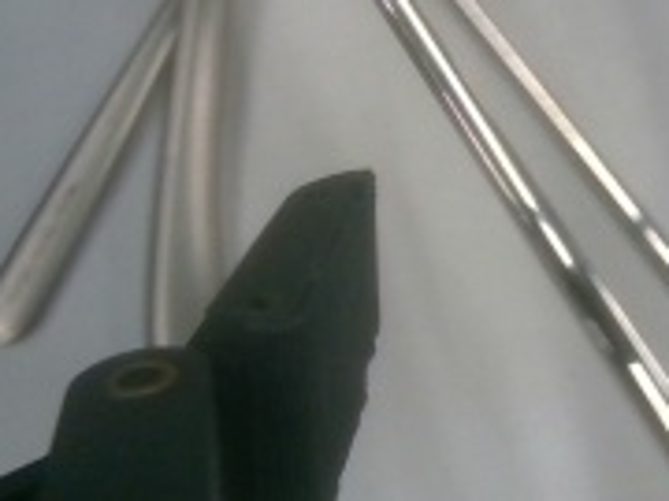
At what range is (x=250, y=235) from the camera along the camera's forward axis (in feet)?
0.674

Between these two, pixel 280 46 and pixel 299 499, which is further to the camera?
pixel 280 46

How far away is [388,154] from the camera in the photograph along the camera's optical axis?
207 mm

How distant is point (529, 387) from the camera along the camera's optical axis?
19.9cm

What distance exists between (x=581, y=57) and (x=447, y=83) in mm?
38

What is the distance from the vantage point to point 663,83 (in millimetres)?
207

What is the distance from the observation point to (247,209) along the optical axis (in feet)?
0.676

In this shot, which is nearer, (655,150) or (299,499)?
(299,499)

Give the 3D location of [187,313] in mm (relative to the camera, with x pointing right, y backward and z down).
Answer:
(-33, -200, 14)

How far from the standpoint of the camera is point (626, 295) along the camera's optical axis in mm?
201

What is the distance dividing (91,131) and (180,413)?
0.153 m

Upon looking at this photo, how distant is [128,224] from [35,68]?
0.046 meters

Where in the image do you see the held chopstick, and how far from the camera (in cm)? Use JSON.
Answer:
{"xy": [451, 94], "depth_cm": 20.8}

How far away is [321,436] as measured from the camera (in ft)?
0.254

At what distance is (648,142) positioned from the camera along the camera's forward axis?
8.09 inches

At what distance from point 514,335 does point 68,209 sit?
0.111 m

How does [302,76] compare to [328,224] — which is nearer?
[328,224]

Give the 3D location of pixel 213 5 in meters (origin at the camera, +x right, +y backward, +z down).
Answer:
(-0.030, -0.211, -0.063)
